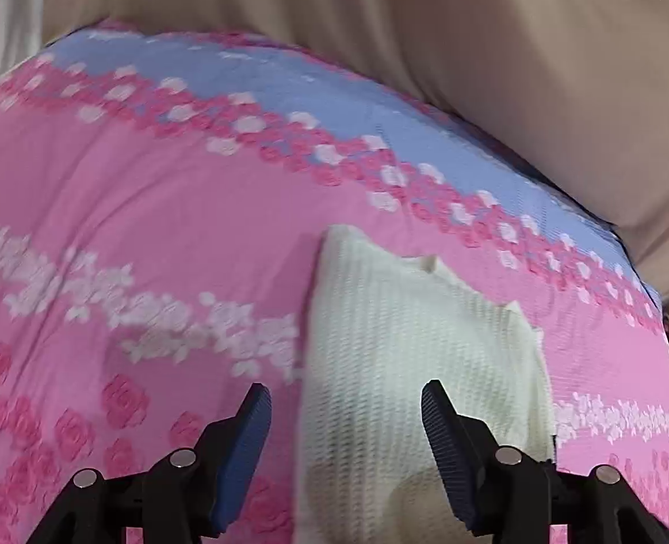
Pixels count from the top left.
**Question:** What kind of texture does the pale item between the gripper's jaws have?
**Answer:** A ribbed, waffle-like knit texture.

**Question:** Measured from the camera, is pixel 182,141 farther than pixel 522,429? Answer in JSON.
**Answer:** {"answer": true}

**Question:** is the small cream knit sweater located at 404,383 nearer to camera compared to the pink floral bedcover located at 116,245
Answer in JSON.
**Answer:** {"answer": true}

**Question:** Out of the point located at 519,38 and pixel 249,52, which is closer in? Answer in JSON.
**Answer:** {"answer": "point located at 519,38"}

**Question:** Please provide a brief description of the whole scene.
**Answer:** A cream-coloured piece of knitted fabric lies on a pink cloth decorated with white and darker pink flowers, with a blue band near its far edge. Plain beige fabric is visible beyond the cloth. Two dark gripper jaws extend into view from the bottom of the photo.

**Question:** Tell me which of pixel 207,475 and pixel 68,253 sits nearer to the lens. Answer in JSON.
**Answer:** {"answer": "pixel 207,475"}

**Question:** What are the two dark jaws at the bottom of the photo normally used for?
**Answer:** Grasping and holding objects.

